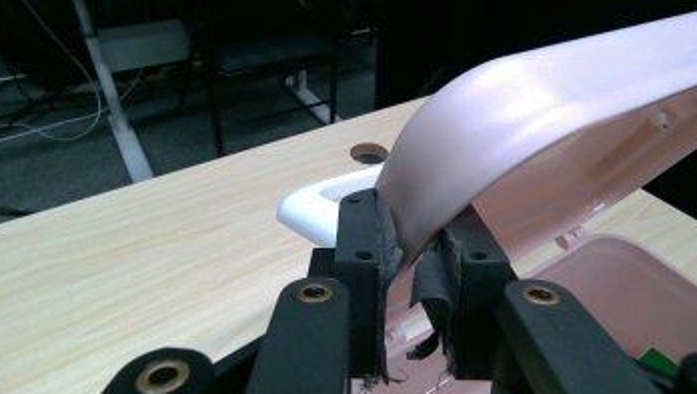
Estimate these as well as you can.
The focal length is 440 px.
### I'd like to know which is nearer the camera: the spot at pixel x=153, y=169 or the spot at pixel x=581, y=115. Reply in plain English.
Looks like the spot at pixel x=581, y=115.

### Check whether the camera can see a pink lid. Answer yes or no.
Yes.

